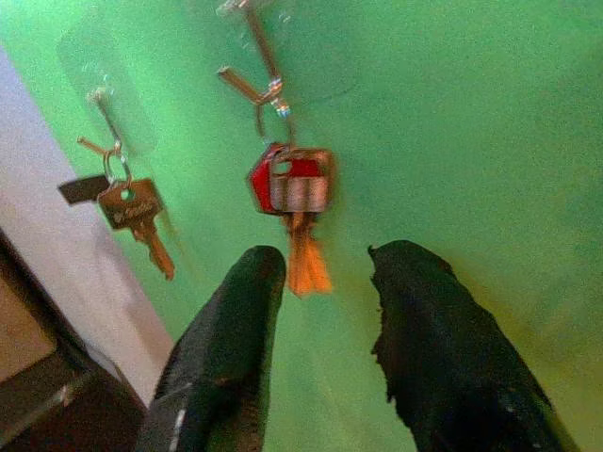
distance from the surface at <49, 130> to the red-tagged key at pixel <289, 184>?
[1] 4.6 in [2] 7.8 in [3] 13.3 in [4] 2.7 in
[2]
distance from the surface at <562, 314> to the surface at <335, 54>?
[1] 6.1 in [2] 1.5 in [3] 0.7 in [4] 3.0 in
[4]
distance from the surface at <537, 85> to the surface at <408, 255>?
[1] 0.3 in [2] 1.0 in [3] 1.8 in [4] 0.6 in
[3]
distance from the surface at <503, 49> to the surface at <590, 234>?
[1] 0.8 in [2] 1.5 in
[2]
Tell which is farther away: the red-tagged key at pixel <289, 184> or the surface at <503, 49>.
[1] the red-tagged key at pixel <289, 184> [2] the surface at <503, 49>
[1]
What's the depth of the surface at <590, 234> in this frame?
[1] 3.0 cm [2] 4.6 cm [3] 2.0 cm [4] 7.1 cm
[4]
